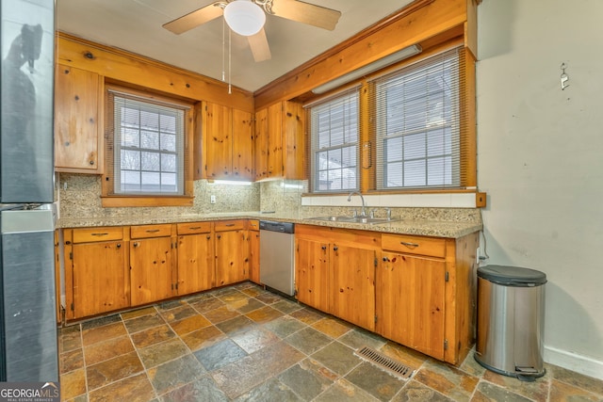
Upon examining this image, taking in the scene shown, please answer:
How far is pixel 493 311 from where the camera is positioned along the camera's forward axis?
1.80 meters

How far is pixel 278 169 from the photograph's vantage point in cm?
373

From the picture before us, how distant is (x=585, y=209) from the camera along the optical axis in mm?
1762

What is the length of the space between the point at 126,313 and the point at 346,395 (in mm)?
2337

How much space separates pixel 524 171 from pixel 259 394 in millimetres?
2374

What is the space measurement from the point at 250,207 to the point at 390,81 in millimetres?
2778

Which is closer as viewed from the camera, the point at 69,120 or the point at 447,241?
the point at 447,241

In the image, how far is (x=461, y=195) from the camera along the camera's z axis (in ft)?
7.35

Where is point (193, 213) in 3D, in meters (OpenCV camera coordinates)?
(-1.52, 0.17, 3.76)

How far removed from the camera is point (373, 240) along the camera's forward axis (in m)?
2.18

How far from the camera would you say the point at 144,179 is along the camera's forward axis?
11.2 ft

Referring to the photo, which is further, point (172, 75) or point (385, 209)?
point (172, 75)

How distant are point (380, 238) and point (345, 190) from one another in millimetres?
1275

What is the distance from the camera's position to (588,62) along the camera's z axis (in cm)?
174

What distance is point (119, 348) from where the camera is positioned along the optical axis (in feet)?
6.79

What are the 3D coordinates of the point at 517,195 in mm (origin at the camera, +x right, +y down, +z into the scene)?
(1626, -43, 2008)

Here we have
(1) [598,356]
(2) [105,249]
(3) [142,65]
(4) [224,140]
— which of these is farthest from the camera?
(4) [224,140]

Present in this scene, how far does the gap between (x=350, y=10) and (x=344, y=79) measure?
2.38 feet

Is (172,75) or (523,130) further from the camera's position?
(172,75)

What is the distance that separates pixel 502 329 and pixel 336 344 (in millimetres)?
1145

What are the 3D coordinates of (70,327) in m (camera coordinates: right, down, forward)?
(-2.10, 1.15, 2.42)

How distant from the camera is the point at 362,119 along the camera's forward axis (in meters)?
3.07

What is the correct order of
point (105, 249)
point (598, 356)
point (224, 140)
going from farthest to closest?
1. point (224, 140)
2. point (105, 249)
3. point (598, 356)
